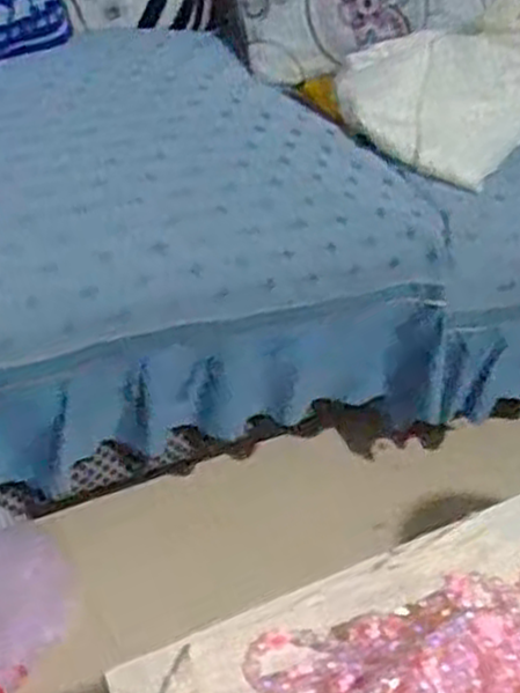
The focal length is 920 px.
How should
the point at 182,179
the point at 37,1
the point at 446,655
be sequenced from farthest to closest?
1. the point at 37,1
2. the point at 182,179
3. the point at 446,655

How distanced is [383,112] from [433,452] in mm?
538

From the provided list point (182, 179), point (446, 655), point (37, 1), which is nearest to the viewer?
point (446, 655)

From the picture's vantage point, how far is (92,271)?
1002mm

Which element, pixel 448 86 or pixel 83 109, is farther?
pixel 448 86

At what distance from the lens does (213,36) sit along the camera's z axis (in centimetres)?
141.4

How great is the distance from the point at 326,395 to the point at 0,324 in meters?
0.473

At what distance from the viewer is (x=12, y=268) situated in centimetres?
97.4

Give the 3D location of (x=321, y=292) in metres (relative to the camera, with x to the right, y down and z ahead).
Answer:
(0.076, -0.066, 1.120)

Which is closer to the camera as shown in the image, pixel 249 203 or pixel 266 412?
pixel 249 203

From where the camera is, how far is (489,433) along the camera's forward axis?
4.897ft

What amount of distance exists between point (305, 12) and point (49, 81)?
15.91 inches

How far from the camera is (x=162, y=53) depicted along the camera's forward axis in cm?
130.6

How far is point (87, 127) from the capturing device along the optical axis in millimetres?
1131

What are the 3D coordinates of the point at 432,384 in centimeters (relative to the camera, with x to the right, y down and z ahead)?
(24.1, 5.4, 127.0)

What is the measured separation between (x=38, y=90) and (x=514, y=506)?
854 millimetres

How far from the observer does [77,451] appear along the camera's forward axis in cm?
112.1

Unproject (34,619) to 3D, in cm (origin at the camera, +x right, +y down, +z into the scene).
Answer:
(-27.4, 33.2, 110.8)

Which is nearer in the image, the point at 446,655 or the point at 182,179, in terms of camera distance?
the point at 446,655

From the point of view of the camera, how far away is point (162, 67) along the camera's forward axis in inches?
49.68

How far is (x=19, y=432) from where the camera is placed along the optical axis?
3.427 feet

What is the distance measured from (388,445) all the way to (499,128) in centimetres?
50.7

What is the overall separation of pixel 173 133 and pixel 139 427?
0.366 meters
